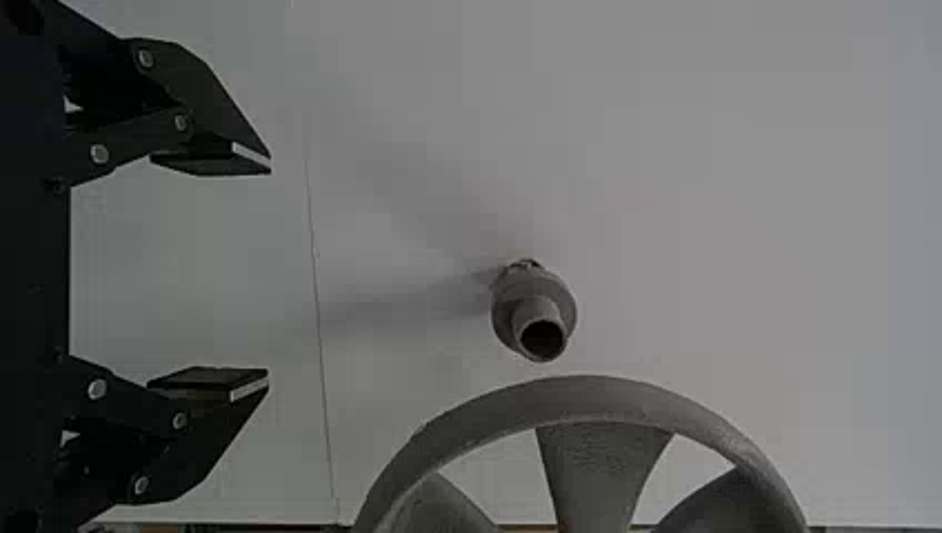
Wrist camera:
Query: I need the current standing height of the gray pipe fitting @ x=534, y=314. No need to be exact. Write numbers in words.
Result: twelve centimetres
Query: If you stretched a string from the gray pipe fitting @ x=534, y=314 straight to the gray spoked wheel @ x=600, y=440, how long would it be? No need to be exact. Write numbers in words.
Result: nine centimetres
